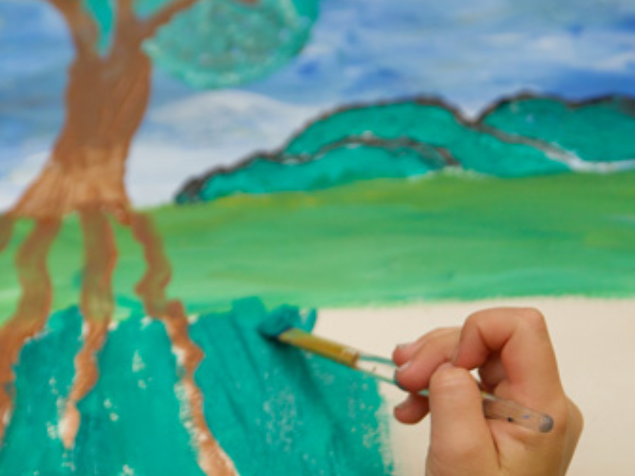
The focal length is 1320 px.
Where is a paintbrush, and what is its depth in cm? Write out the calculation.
Pixel: (388, 367)
Edge pixels: (263, 322), (550, 427)
Span in pixels = √((550 - 263)² + (427 - 322)²) = 306 px
Real span ≈ 13.0 cm
Distance = focal length × real span / span in pixels = 1320 × 13.0 / 306 = 56.1 cm
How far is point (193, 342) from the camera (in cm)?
57.2
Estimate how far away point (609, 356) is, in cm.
56.7
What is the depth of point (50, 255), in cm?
58.9
